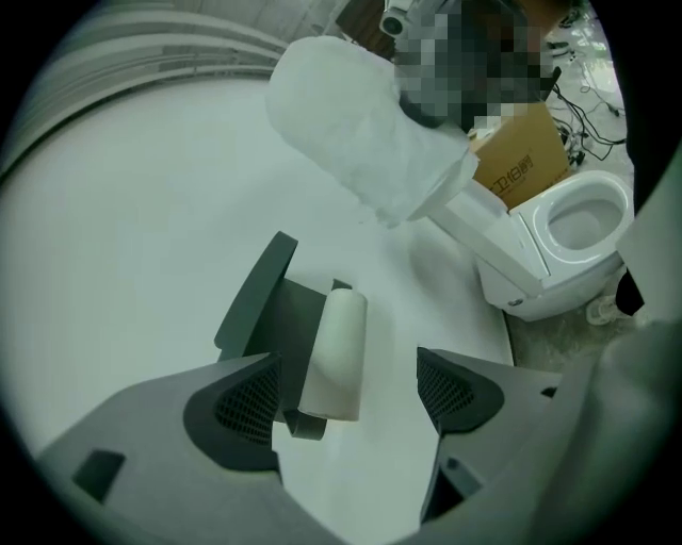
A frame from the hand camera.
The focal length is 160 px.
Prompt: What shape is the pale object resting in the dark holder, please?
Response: A cylinder

Prompt: distance from camera to the old roll seen at (333, 358)? Answer in a sentence.
Response: The estimated depth of the old roll seen at (333, 358) from the camera is 11.5 centimeters.

Prompt: dist the old roll seen at (333, 358) to the spot at pixel (473, 276)? Answer in a sentence.
Response: Between the old roll seen at (333, 358) and the spot at pixel (473, 276), the distance is 52.0 centimeters.

Prompt: I'd like to know the distance between the spot at pixel (291, 391) and the spot at pixel (227, 164). Answer in a sentence.
Response: The real-world distance between the spot at pixel (291, 391) and the spot at pixel (227, 164) is approximately 43.4 centimeters.

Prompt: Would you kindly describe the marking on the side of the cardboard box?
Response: The cardboard box has Chinese characters printed on its side.

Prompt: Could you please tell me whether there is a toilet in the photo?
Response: Yes, there is a white toilet on the right side.

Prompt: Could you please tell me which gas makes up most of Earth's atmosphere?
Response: Nitrogen

